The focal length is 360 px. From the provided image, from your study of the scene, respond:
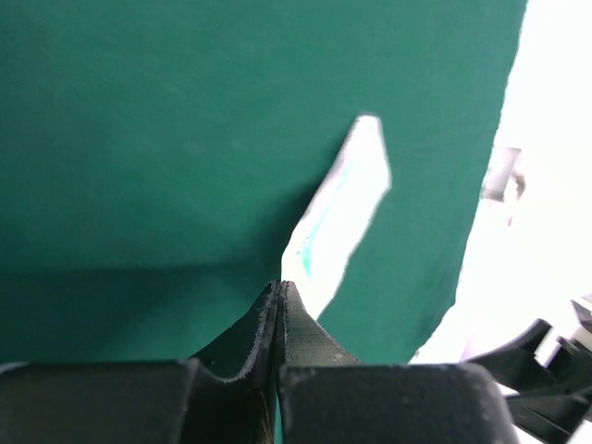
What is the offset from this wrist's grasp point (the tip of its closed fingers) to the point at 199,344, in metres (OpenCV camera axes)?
(-0.036, 0.027, 0.007)

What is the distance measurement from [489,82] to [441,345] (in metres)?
0.44

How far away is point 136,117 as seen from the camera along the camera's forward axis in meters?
0.11

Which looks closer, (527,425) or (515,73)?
(527,425)

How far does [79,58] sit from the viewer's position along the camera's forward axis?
0.09 metres

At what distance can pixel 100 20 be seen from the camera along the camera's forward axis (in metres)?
0.09

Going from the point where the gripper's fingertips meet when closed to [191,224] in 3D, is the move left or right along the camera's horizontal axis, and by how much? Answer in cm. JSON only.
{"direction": "left", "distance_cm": 3.3}

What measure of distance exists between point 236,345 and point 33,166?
6.9cm

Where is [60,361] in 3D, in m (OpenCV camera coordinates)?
(-0.075, 0.042, 0.111)

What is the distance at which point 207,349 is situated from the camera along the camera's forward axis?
0.08 metres

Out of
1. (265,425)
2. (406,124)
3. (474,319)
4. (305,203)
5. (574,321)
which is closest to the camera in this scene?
(265,425)

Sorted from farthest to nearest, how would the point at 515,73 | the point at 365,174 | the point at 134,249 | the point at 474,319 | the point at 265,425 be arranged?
the point at 474,319 → the point at 515,73 → the point at 365,174 → the point at 134,249 → the point at 265,425

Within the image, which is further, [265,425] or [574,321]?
[574,321]

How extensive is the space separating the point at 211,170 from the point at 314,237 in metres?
0.08

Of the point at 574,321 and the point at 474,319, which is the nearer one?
the point at 574,321

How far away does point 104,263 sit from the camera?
113 mm

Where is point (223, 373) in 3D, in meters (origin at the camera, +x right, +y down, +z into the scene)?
(-0.014, 0.026, 0.063)

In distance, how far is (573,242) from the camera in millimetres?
804

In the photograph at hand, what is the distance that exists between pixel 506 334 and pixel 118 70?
989 mm

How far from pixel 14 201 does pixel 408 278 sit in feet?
1.08

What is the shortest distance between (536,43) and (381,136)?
18.39 inches

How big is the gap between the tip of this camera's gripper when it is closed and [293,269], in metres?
0.04

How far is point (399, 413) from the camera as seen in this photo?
31 mm

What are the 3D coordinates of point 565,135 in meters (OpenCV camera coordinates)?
(0.592, -0.201, 0.801)

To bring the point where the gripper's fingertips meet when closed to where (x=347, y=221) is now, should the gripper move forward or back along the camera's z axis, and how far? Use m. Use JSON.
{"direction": "forward", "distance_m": 0.071}

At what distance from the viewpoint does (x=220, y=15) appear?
11.9 cm

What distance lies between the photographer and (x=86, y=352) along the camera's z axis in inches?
4.59
